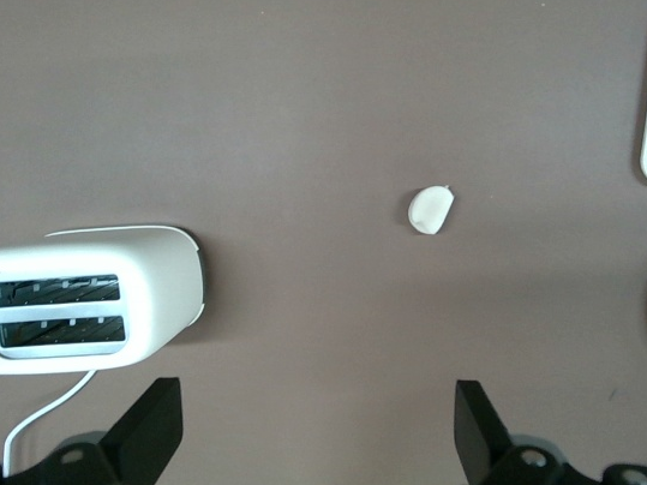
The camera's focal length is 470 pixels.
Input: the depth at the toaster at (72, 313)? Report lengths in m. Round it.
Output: approximately 0.50 meters
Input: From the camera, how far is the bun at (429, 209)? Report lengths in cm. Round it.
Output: approximately 58 centimeters
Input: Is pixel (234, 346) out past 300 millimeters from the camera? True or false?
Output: true
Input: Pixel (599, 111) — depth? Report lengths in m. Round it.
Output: approximately 0.56 meters
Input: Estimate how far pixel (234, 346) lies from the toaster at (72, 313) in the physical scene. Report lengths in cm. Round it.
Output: approximately 21 centimeters
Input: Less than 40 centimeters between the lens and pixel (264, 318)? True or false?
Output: false
